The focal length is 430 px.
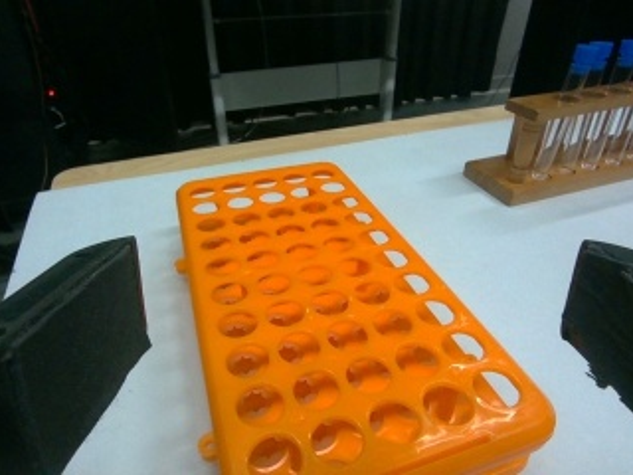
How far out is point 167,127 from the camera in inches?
65.29

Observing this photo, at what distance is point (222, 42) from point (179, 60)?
290mm

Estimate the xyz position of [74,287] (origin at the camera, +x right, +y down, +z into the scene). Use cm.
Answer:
(-3.9, 0.8, 6.8)

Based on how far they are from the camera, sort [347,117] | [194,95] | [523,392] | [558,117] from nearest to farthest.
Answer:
[523,392], [558,117], [194,95], [347,117]

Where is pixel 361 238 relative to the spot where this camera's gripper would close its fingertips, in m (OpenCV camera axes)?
(0.018, -0.007, 0.142)

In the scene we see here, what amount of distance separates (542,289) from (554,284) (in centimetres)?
1.2

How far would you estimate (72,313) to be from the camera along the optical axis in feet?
0.22

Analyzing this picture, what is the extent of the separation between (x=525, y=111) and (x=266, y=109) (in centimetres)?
202.9

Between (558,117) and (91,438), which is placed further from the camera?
(558,117)

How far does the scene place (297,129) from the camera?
2196mm

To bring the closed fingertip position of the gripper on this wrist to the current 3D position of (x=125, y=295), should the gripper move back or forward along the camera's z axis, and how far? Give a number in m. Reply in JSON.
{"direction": "back", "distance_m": 0.033}

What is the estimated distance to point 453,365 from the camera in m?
0.18

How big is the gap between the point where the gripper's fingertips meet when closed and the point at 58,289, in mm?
68

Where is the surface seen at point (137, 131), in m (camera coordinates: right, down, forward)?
(-0.737, -0.436, 1.760)

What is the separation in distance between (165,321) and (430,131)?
39.7 cm

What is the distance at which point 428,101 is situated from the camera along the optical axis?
8.506 ft

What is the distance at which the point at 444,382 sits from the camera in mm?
171

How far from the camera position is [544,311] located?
0.27 metres

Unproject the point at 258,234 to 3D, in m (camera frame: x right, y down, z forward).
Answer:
(-0.036, -0.002, 0.263)

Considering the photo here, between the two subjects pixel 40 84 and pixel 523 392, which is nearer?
pixel 523 392

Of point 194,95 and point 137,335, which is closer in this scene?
point 137,335

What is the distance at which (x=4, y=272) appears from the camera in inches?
50.83

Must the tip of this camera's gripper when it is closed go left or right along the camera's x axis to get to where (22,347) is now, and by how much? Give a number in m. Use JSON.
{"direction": "left", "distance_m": 0.048}

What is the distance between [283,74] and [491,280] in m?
1.65

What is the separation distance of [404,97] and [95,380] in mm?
2647

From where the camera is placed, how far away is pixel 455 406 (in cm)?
16.7

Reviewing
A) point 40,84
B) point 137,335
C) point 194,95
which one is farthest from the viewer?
point 194,95
